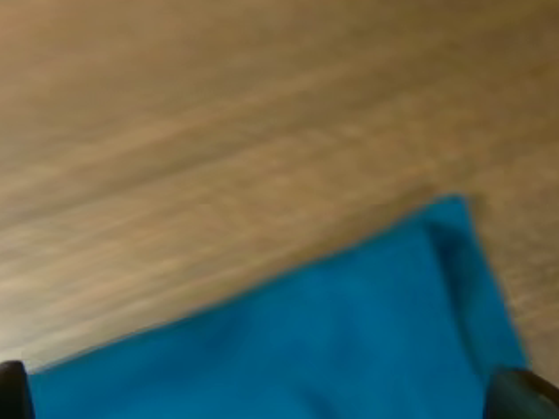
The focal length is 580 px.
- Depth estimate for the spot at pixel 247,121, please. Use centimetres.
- 23.9 centimetres
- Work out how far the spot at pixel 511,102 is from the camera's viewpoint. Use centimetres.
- 22.4 centimetres
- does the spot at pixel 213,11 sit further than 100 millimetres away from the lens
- Yes
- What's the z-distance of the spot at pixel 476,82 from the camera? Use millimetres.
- 229 millimetres
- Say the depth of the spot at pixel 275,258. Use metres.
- 0.220 metres
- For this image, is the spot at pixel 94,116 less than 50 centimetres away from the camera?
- Yes
